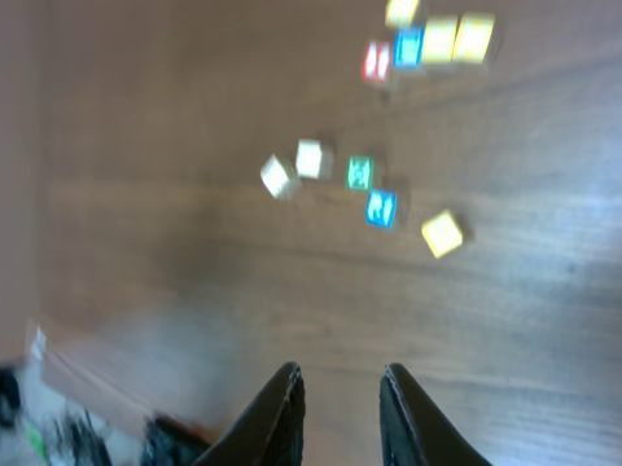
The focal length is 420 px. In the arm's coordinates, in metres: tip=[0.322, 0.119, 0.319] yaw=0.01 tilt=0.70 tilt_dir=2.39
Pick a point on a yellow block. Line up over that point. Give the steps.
Yellow block: pixel (439, 231)
Where the gripper would land: (532, 280)
Gap right in the picture ≈ -0.075 m
Gap up in the picture ≈ 0.044 m
Picture right, in the arm's axes = (cos(yaw), sin(yaw)) = (cos(0.01), sin(0.01)) = (1.000, 0.010)
Picture up, in the arm's axes = (-sin(yaw), cos(yaw)) = (-0.010, 1.000)
Move = gap right × picture right + gap up × picture up = -0.075 × (1.000, 0.010) + 0.044 × (-0.010, 1.000) = (-0.075, 0.043) m
Goal = tip + move = (0.322, 0.119) + (-0.075, 0.043) = (0.247, 0.162) m
Distance to move = √((-0.075)² + 0.043²) = 0.086 m
Lined up already (within 0.02 m)? 0.086 ≥ 0.02, so no
